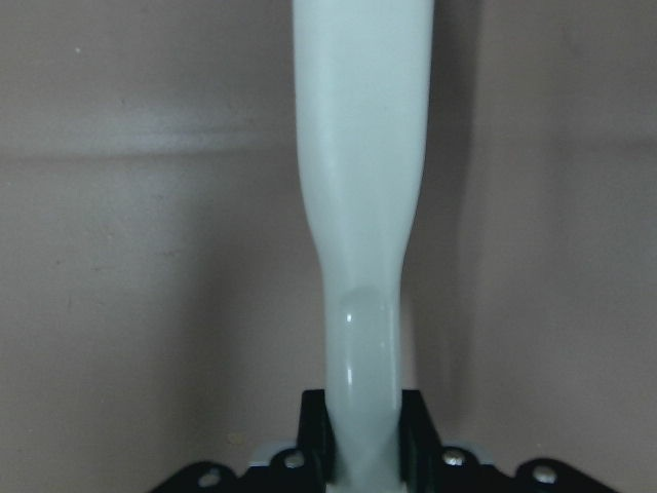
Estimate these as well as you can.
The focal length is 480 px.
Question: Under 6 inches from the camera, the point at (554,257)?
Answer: no

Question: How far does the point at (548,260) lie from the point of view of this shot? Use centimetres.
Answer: about 22.2 centimetres

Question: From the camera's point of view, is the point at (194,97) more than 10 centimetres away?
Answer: yes

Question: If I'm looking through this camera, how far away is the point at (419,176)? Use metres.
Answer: about 0.145 metres

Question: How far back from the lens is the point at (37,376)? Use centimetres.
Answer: about 24.5 centimetres

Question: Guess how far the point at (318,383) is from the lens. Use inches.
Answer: about 9.4 inches

